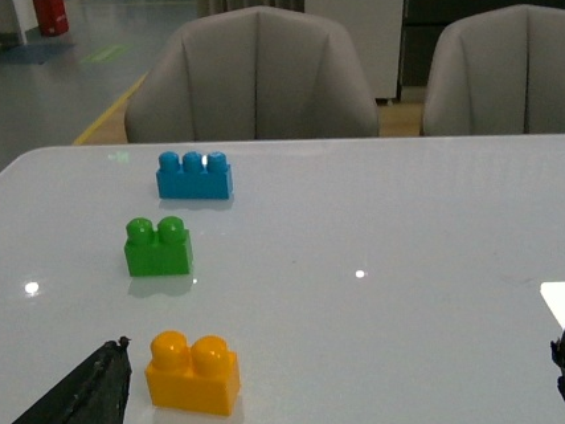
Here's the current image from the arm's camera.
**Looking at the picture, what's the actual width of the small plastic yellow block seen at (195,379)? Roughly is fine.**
67 millimeters

